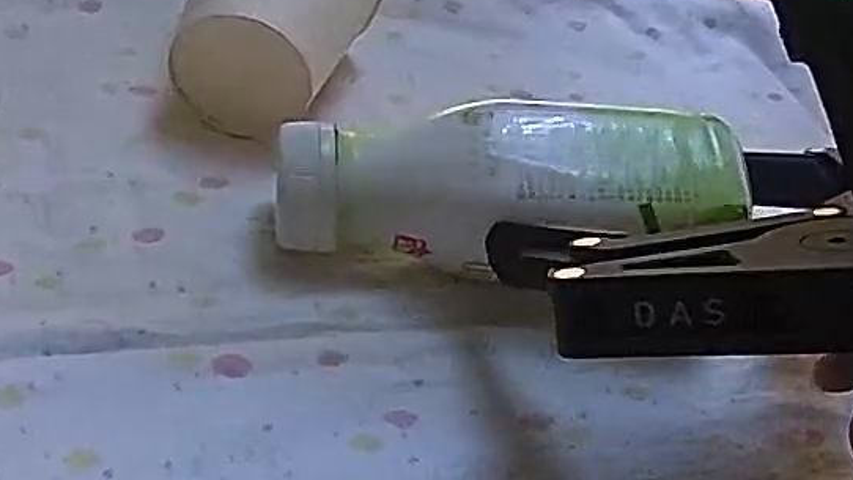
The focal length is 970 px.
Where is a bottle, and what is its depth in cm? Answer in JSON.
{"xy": [505, 184], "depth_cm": 28.0}
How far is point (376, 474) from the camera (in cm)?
25.4
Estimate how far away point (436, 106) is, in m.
0.405
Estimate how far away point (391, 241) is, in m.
0.295
